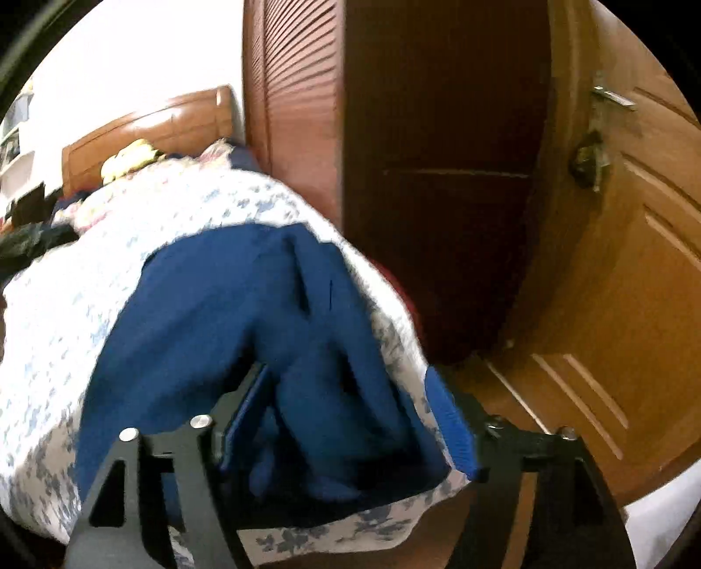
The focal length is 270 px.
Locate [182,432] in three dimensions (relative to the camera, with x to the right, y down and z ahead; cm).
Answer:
(-5.2, 4.2, 6.4)

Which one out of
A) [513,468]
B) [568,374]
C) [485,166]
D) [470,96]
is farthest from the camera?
[568,374]

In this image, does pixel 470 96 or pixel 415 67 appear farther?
pixel 470 96

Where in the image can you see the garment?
(245, 316)

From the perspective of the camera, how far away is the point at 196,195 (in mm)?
559

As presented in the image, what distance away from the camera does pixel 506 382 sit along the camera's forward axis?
35.72 inches

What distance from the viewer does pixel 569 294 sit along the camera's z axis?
565mm

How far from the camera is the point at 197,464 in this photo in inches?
2.09

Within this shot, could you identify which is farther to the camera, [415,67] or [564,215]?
[564,215]

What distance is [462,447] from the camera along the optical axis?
0.231ft

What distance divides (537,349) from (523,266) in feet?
0.950

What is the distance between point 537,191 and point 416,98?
1.429 feet

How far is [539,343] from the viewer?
2.351 feet

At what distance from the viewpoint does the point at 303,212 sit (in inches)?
19.16

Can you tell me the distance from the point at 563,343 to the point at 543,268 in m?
0.245

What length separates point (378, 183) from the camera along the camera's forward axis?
392 millimetres

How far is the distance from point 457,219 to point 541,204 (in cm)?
29.5

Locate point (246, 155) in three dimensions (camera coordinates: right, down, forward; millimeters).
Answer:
(-521, -703, 1157)
